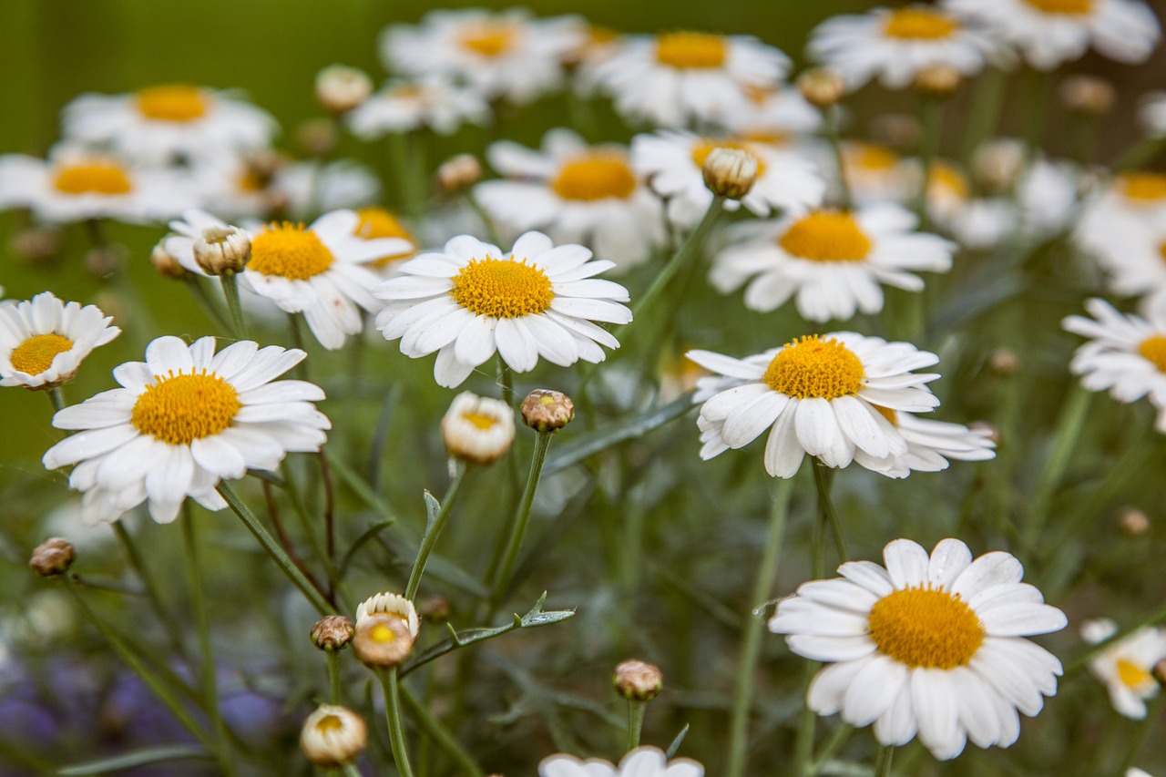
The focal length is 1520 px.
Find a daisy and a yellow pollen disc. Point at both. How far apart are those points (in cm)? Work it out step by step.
Daisy: at (925, 647), depth ≈ 19.3 cm
Yellow pollen disc: at (925, 628), depth ≈ 19.3 cm
Difference in the image plane ≈ 0.2 cm
Depth difference = 19.3 − 19.3 = 0.0 cm
Straight-line distance = √(difference in the image plane² + depth difference²) = √(0.2² + 0.0²) = 0.2 cm
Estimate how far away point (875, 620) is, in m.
0.196
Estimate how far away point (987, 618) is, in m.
0.198
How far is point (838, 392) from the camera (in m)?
0.216
